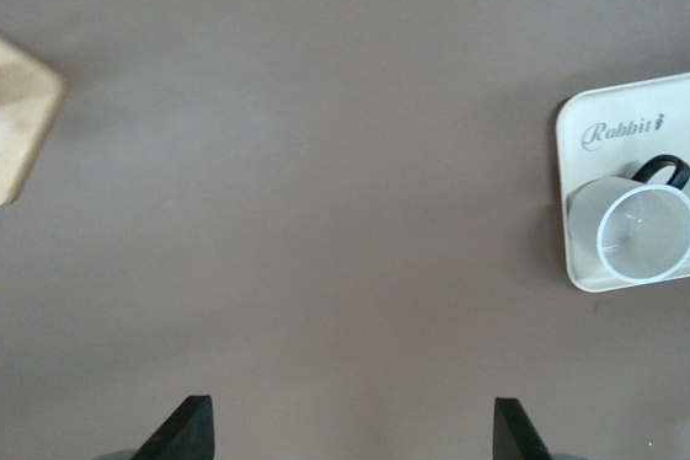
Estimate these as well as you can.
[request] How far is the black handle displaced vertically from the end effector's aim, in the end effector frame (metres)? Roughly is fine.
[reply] Up: 0.11 m.
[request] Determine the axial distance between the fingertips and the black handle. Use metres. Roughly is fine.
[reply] ~0.33 m.
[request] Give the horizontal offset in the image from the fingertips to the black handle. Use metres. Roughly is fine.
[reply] Right: 0.29 m.
